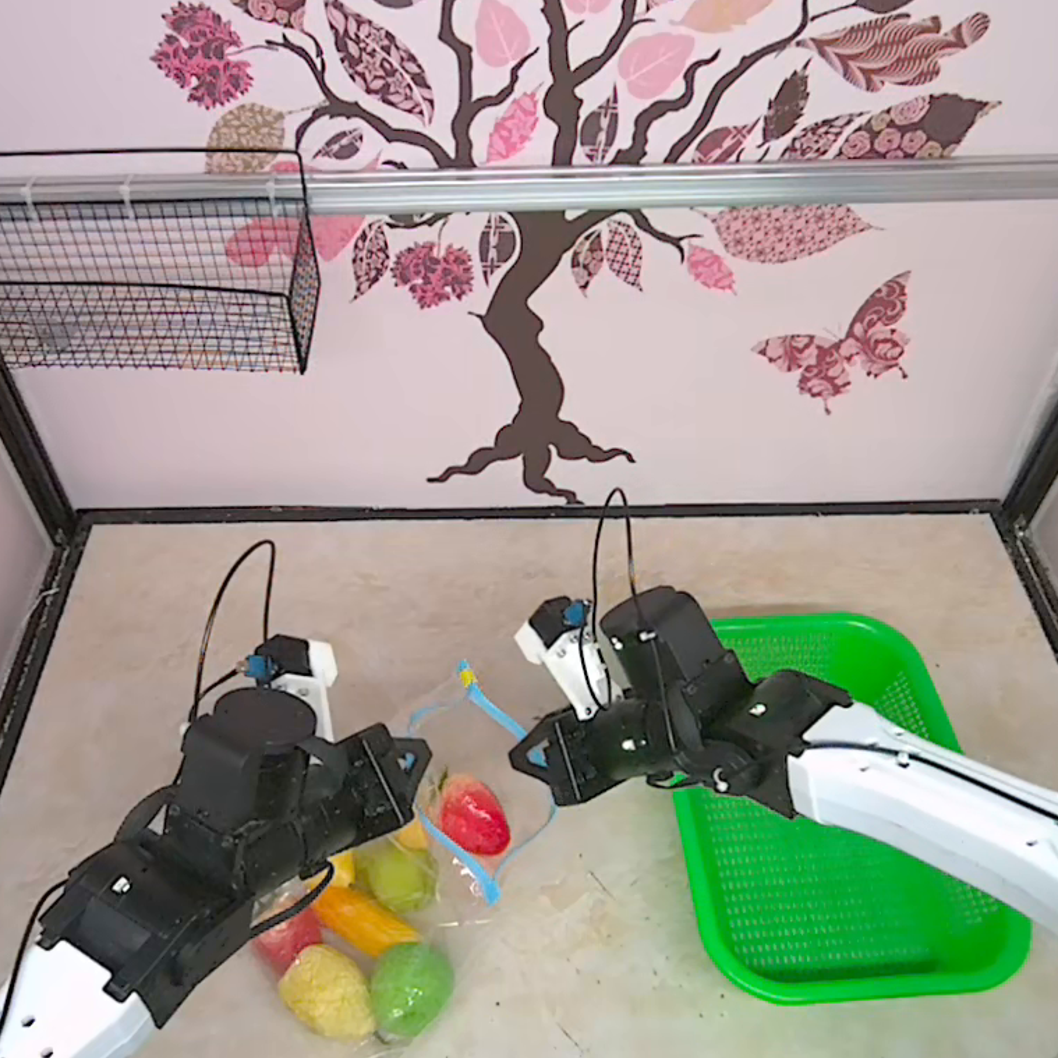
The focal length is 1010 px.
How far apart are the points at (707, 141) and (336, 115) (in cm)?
34.0
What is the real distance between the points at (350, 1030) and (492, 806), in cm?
21.6
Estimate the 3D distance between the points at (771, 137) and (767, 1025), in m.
0.795
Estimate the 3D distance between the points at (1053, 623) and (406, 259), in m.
0.847
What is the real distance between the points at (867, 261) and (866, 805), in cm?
69.0
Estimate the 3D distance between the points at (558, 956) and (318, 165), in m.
0.758
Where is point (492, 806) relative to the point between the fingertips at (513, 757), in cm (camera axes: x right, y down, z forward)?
-1.7, 4.1, 0.8
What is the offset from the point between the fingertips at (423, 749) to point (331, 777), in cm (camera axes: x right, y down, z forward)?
-5.0, 0.3, -10.5
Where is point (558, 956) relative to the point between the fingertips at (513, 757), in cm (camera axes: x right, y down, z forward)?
4.1, 18.8, 7.2
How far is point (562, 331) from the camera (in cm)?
109.9
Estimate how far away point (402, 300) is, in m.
1.066
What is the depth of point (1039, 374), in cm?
116.1
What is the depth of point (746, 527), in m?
1.215
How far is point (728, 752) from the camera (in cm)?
61.5
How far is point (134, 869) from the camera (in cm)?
52.9
